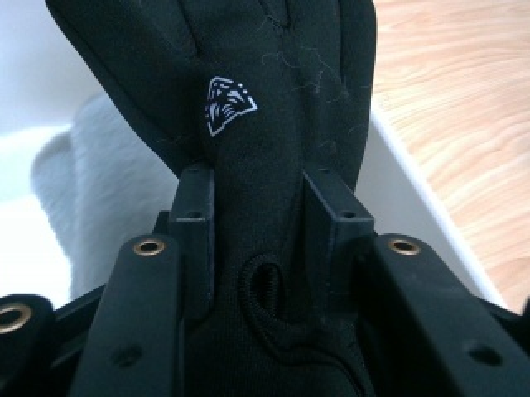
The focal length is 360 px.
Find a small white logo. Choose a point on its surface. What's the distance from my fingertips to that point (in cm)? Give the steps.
Where the fingertips would meet: at (264, 205), depth ~ 11.2 cm
Small white logo: at (229, 103), depth ~ 10.3 cm
Ahead = object depth - fingertip depth = 10.3 - 11.2 = -0.9 cm
Right of the fingertips ~ -1.1 cm
Down from the fingertips ~ -2.9 cm
Distance = sqrt(ahead**2 + right**2 + down**2) = sqrt((-0.9)**2 + (-1.1)**2 + (-2.9)**2) = 3.2 cm
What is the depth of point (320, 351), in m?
0.087
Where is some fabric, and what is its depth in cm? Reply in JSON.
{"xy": [257, 205], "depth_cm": 9.4}
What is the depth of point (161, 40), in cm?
10.7
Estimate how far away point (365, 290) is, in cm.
7.6
